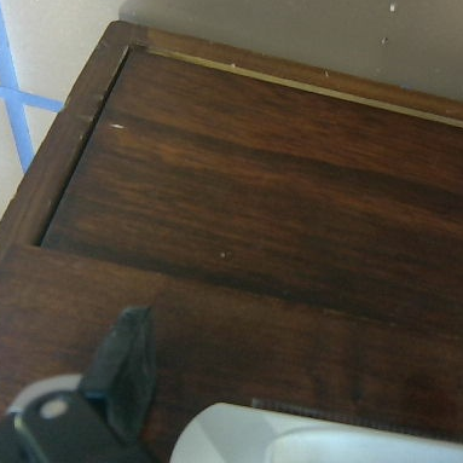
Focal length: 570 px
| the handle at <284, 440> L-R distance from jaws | Left by 1 cm. |
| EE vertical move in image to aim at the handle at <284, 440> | Down. |
